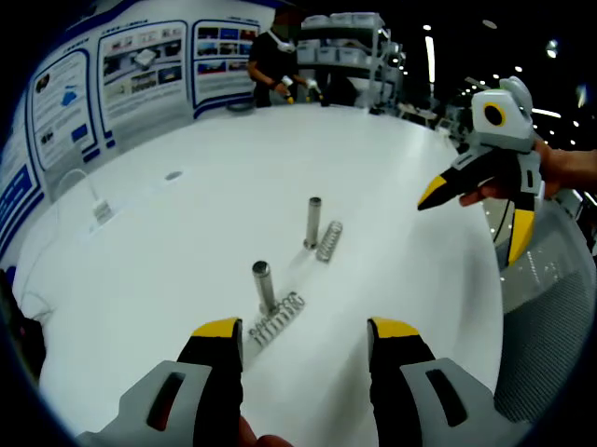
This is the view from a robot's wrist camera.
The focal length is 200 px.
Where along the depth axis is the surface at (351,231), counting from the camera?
23.4 centimeters.

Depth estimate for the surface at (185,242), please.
20.6 centimeters.

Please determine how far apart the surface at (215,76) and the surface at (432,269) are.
249.1 centimeters.

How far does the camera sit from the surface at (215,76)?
157.6 centimeters.

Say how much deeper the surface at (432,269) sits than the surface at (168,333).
6.5 centimeters.

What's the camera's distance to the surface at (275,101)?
121.4 centimeters.

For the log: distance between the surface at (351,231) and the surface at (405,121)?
145.8 centimeters.

